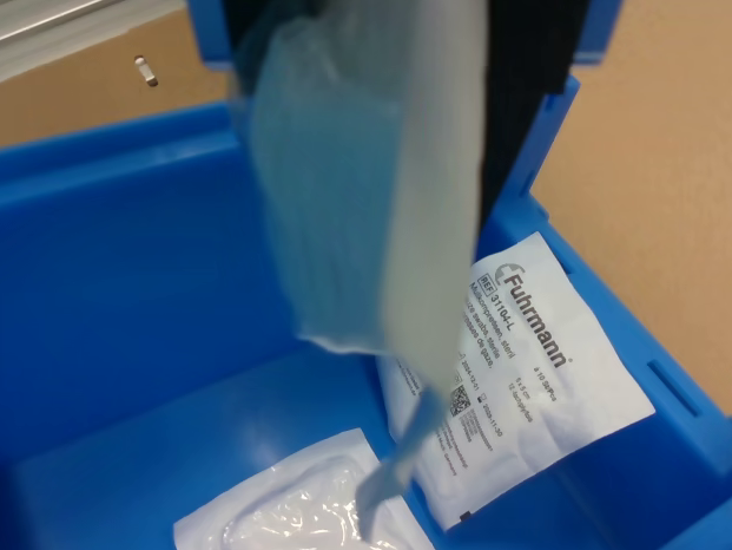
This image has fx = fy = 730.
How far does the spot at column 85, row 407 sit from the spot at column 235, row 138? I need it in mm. 127mm.
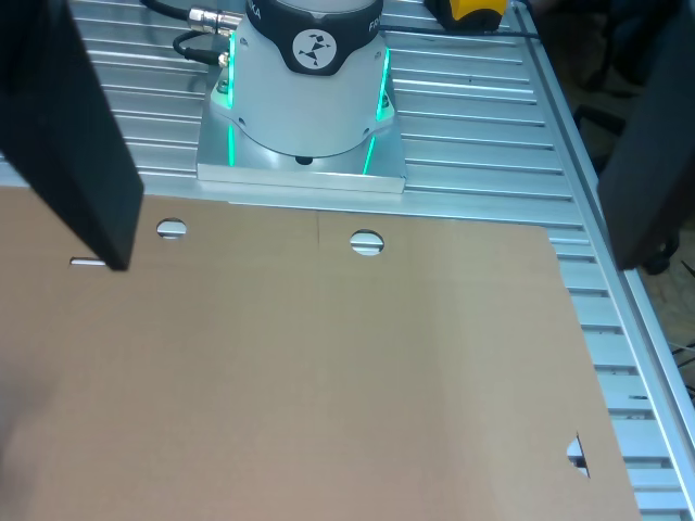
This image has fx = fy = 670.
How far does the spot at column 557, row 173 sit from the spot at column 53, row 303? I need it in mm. 493mm.
